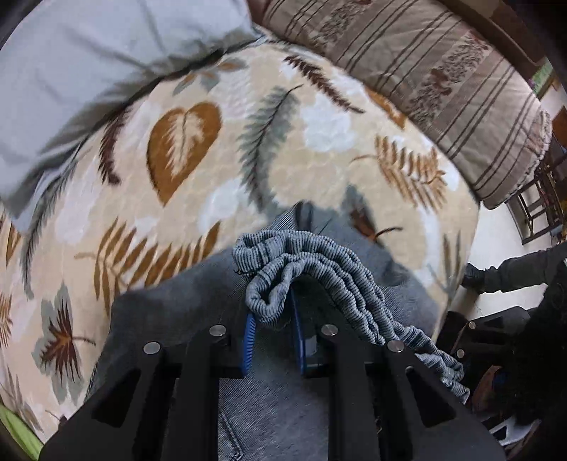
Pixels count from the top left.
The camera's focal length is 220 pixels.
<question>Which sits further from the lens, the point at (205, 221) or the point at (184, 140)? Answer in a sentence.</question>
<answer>Of the point at (184, 140) and the point at (205, 221), the more remote from the camera is the point at (184, 140).</answer>
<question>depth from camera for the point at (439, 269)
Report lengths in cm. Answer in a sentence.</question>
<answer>From the viewpoint of this photo, the point at (439, 269) is 21.7 centimetres away.</answer>
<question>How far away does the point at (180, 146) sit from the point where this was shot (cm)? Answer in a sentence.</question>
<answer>The depth at the point at (180, 146) is 24.8 centimetres.</answer>
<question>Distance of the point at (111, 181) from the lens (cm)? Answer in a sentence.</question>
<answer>The camera is separated from the point at (111, 181) by 22.1 centimetres.</answer>
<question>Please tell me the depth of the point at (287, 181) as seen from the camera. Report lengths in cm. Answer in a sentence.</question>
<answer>In camera coordinates, the point at (287, 181) has a depth of 24.1 centimetres.</answer>
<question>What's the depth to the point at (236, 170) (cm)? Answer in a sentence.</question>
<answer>From where the picture was taken, the point at (236, 170) is about 24.1 centimetres away.</answer>
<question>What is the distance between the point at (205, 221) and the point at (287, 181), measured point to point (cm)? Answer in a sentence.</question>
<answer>Taking depth into account, the point at (205, 221) and the point at (287, 181) are 10.0 centimetres apart.</answer>
